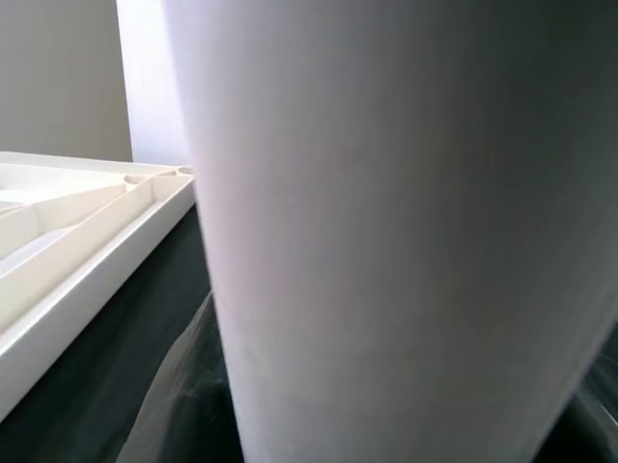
Prompt: How far does the tube at <386, 223> lie from the point of view of this shot, in inches? Round it. Format: JSON
Response: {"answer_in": 2}

Prompt: I need to know which is nearer the camera, the surface at <82, 336> or the surface at <278, 416>. Format: JSON
Response: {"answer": "surface at <278, 416>"}

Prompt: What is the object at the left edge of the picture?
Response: A tray-like piece with raised dividers

Prompt: Which sits in front relative to the camera, the surface at <477, 98> or the surface at <147, 98>? Format: JSON
Response: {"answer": "surface at <477, 98>"}

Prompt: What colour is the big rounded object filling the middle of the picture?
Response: It is white, looking grey where it is in shadow.

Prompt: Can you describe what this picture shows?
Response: A smooth, pale, tapered round object fills most of the close-up view, with a white divided tray-like piece on a dark surface to the left.

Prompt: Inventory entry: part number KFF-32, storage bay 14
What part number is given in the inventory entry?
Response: The part number is KFF-32.

